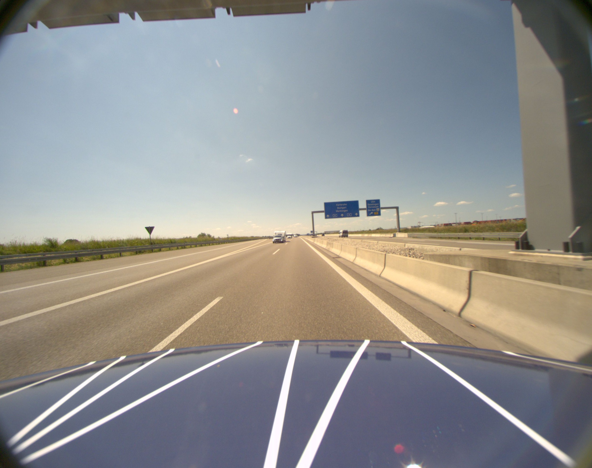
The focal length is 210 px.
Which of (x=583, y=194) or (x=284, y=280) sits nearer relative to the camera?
(x=583, y=194)

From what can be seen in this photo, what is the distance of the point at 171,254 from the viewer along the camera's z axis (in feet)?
69.3

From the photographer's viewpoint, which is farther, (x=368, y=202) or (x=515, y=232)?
(x=368, y=202)

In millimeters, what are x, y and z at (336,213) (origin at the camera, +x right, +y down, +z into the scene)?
(9891, -5897, 52677)

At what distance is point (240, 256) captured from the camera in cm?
1712

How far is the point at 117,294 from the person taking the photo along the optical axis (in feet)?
21.3

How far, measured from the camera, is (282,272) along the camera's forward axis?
9.32 metres

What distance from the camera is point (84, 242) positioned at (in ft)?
64.5

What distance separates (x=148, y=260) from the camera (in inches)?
649

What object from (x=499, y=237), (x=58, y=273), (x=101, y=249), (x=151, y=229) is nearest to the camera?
(x=58, y=273)

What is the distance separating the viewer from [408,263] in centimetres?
806

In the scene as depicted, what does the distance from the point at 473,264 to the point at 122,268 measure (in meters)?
15.9

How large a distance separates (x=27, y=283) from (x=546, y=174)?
1642 cm

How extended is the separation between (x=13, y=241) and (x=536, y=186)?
89.0 feet

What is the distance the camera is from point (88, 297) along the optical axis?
617 cm

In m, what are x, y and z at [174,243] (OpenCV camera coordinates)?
(-19.82, 1.12, 33.59)

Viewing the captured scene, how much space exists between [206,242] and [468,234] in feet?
156

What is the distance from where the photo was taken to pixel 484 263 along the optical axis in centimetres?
402

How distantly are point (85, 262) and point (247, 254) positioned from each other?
40.6 feet

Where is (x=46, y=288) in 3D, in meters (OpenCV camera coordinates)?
(-9.31, 1.92, 7.70)

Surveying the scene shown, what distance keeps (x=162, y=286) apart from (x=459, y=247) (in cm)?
2013

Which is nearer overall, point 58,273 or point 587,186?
point 587,186

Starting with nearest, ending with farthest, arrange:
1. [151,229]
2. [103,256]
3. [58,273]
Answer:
[58,273] < [103,256] < [151,229]
